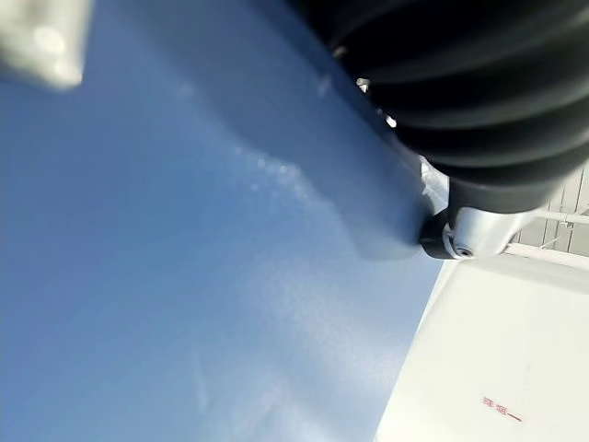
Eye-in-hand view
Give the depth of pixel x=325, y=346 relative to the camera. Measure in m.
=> 0.096 m
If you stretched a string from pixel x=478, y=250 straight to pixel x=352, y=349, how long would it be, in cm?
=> 5.7 cm
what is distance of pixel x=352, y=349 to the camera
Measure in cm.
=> 10.6 cm
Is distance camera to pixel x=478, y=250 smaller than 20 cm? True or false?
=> true
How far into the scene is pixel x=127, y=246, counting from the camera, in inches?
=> 2.1 in
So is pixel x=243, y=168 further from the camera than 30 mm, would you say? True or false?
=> true
